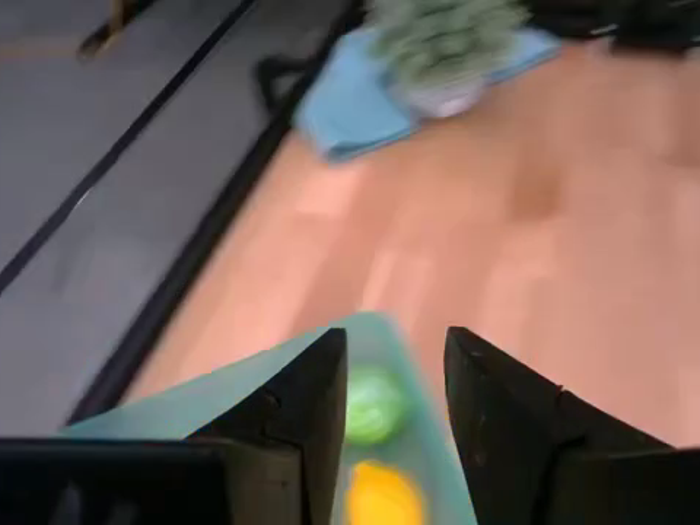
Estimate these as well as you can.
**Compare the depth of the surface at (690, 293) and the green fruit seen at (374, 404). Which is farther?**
The surface at (690, 293).

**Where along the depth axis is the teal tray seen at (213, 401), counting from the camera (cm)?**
About 31.3 cm.

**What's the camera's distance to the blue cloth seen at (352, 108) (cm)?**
About 51.8 cm.

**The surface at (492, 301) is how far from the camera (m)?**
About 0.372 m.

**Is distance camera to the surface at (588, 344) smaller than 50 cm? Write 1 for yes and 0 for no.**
1

